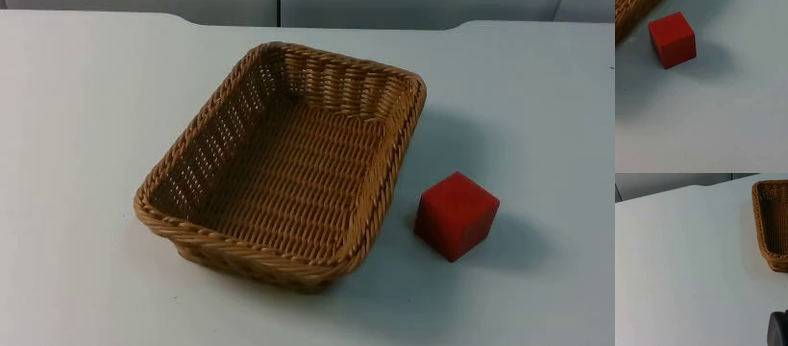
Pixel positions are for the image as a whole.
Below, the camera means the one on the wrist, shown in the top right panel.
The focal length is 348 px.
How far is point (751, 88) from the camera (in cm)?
46.9
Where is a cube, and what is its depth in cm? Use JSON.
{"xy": [672, 39], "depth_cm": 45.5}
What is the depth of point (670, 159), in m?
0.404
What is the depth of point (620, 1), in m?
0.577
